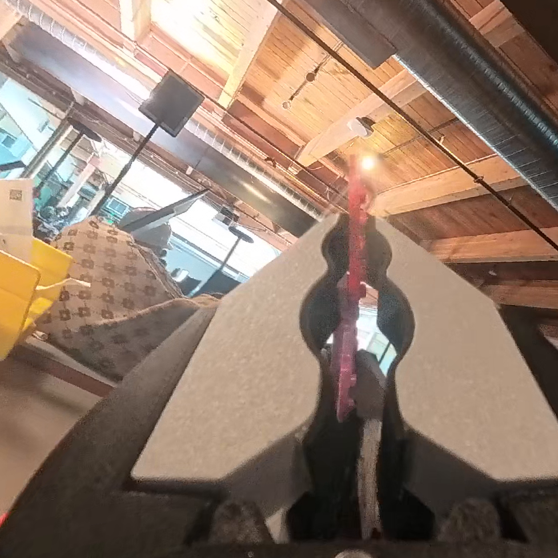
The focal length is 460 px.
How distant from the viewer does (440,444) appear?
65mm

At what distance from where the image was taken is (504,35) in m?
2.52

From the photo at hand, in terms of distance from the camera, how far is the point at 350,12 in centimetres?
248.1

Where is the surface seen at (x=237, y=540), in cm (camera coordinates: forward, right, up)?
(5.9, -0.4, -3.2)

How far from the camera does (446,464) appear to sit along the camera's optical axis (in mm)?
64

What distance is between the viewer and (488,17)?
270.8 cm

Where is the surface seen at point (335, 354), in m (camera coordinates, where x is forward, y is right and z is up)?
(0.145, 0.021, -0.024)

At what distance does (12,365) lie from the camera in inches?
20.15

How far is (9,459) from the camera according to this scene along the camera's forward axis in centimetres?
32.5

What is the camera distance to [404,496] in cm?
11.4

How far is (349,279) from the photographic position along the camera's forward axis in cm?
12.9

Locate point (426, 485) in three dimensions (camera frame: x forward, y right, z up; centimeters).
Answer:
(6.9, 2.4, -3.2)
